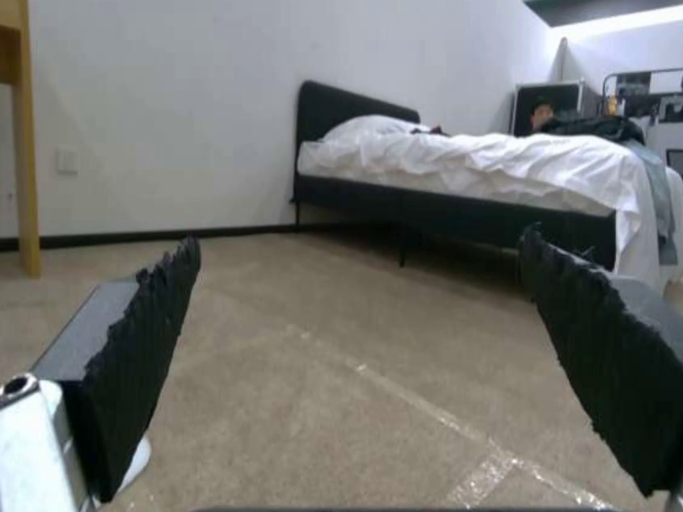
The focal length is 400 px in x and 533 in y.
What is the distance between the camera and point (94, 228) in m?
1.986

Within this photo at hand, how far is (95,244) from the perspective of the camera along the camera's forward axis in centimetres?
201.2

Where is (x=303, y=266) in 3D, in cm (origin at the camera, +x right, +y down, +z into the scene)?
(-19.7, 3.9, 200.0)

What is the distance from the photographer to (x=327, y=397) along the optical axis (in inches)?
36.14

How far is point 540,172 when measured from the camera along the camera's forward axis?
1.687 metres

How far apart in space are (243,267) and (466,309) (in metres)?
1.033

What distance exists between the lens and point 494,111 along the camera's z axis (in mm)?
4887

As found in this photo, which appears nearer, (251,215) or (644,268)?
(644,268)

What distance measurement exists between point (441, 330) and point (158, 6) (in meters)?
1.941

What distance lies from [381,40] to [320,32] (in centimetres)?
68.6

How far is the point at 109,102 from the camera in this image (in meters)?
1.978

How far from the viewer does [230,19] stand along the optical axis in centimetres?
237.7

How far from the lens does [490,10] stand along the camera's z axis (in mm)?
4515

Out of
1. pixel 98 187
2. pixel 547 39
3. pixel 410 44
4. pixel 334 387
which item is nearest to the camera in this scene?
pixel 334 387

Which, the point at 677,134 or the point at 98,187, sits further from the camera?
the point at 677,134

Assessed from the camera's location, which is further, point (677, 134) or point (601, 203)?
point (677, 134)

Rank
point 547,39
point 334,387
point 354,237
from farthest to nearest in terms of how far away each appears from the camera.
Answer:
point 547,39
point 354,237
point 334,387

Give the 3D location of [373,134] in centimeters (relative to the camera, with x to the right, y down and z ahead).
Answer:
(19.7, -57.0, 244.4)

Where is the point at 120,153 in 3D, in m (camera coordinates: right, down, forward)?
(-1.173, -0.409, 2.037)

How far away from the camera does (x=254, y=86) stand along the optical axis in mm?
2546

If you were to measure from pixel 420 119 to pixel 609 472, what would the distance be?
3341 mm

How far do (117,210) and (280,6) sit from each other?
144.7 centimetres

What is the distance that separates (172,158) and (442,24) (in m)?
2.901
